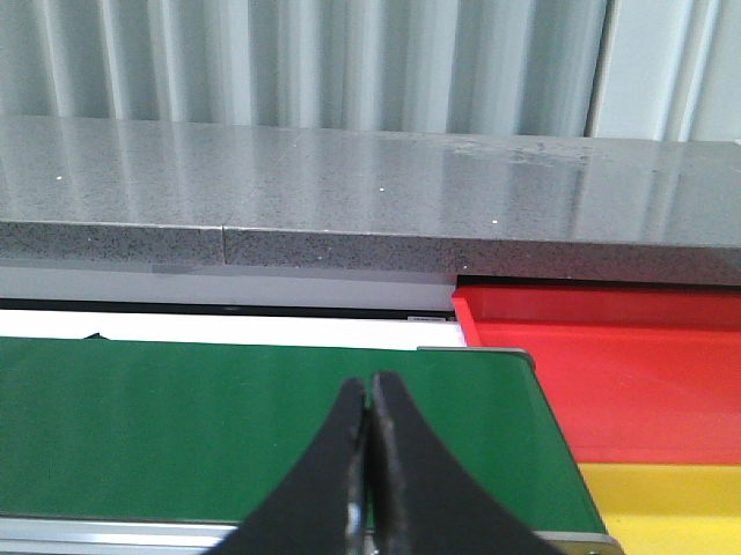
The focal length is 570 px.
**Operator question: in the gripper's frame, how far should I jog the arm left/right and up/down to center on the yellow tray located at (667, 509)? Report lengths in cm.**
In the end effector's frame, pointing the fingers straight at the yellow tray located at (667, 509) calls for a shift of 17.4 cm to the right and 18.5 cm down.

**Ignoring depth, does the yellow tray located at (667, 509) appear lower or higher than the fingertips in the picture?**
The yellow tray located at (667, 509) is lower in the picture.

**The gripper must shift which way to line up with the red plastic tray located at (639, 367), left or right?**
It's right for the red plastic tray located at (639, 367).

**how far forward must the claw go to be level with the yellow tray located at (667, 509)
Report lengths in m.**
Still 0.172 m.

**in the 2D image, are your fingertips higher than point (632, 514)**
Yes.

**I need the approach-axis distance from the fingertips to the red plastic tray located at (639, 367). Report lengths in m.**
Approx. 0.336 m.

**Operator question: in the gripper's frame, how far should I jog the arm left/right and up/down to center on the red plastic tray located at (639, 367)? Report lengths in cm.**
In gripper coordinates, pointing the fingers straight at the red plastic tray located at (639, 367) calls for a shift of 22.9 cm to the right and 18.5 cm down.

